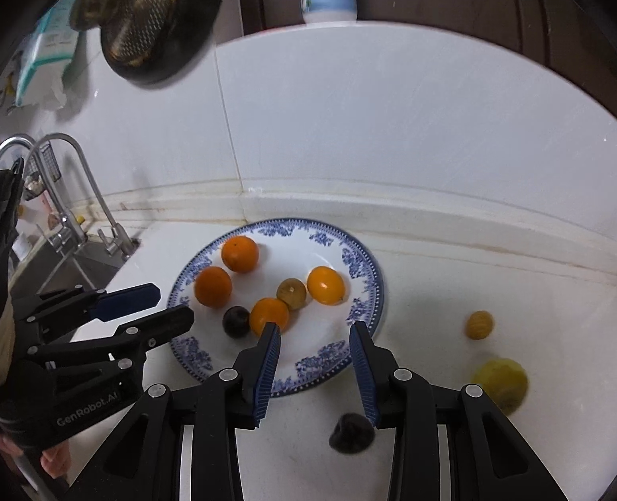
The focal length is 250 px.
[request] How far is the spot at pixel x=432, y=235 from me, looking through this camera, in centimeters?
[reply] 26.8 cm.
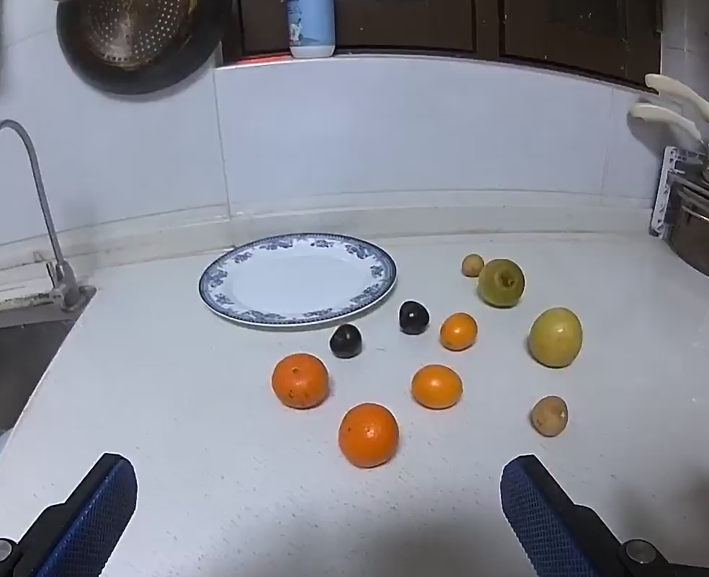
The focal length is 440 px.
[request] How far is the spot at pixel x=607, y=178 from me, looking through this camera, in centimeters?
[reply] 62.7 cm.
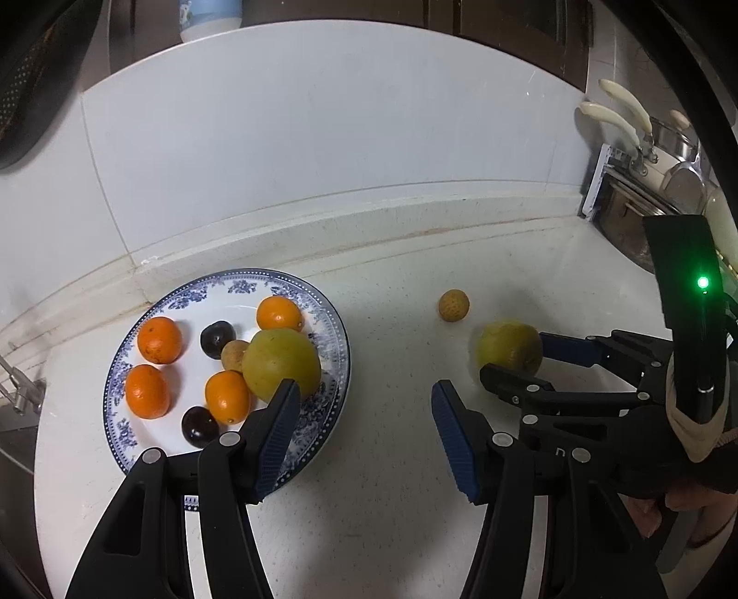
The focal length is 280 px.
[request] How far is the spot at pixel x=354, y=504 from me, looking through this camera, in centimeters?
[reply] 13.3 cm.
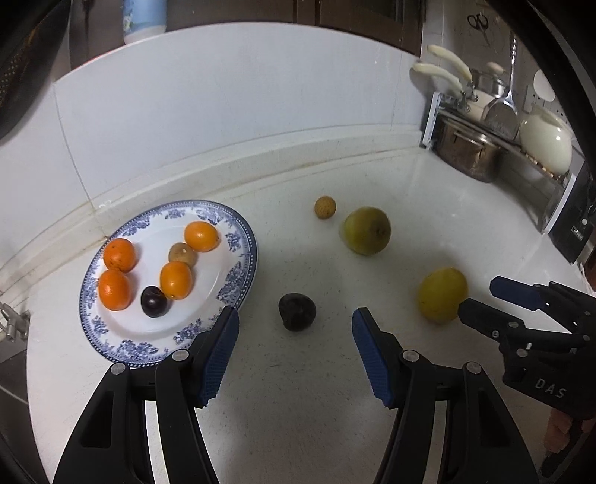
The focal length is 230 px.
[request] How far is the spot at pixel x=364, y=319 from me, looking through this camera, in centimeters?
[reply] 9.9 cm.
